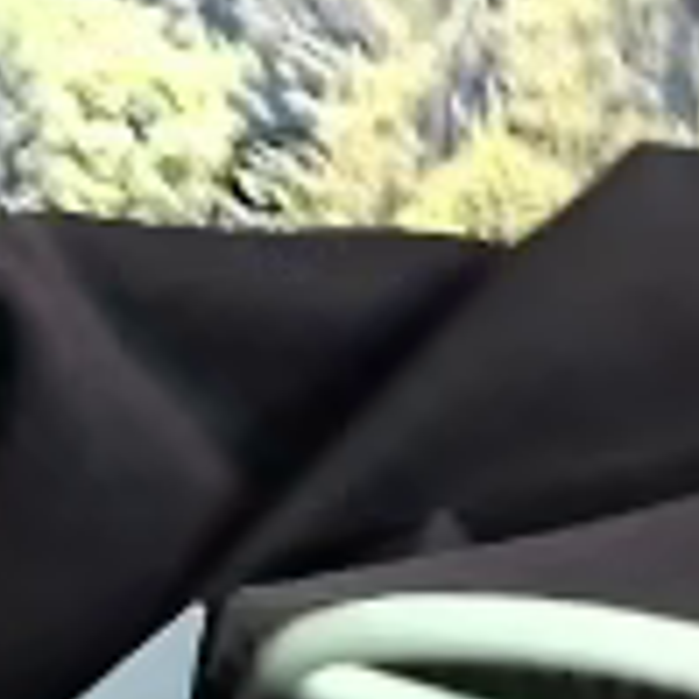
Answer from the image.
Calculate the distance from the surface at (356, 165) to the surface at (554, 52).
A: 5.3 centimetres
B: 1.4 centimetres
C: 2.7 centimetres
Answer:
A
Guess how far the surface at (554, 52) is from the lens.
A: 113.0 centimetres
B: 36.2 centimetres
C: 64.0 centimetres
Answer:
B
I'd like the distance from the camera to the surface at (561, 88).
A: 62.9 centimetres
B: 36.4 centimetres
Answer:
B
